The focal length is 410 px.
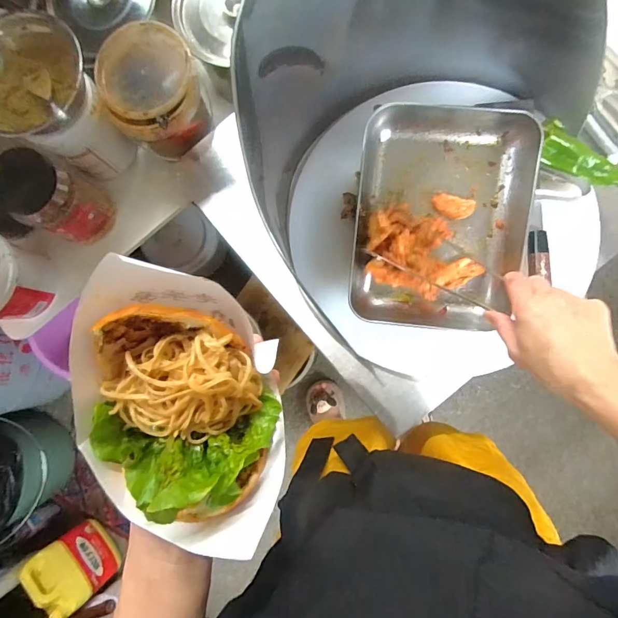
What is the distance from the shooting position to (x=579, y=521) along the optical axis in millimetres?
1229

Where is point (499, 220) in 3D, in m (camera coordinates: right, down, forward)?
(0.236, -0.110, 0.505)

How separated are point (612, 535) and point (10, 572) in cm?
170.6

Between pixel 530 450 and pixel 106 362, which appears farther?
pixel 530 450

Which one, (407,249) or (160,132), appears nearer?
(407,249)

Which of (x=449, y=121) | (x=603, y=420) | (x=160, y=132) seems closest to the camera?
(x=603, y=420)

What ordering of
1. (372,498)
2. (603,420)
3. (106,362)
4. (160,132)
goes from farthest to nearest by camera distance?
(160,132)
(372,498)
(603,420)
(106,362)

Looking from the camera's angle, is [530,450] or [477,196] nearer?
[477,196]

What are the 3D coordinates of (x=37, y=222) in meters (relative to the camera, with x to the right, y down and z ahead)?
(-0.375, -0.120, 0.561)

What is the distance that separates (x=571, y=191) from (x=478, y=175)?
0.125m

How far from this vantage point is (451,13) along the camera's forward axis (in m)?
0.465

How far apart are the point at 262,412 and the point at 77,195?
499mm

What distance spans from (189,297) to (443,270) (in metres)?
0.362

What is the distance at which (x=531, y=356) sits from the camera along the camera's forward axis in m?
0.361

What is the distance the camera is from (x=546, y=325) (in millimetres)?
354

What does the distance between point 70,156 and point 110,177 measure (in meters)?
0.080

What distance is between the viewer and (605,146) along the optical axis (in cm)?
53.4

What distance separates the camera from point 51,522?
1271 millimetres

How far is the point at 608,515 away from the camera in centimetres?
119.3

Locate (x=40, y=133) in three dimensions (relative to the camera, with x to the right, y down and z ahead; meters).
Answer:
(-0.333, -0.218, 0.504)

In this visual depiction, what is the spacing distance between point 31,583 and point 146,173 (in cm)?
114.9

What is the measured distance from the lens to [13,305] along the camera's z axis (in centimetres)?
56.5

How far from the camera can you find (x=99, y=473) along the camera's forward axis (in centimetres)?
23.1
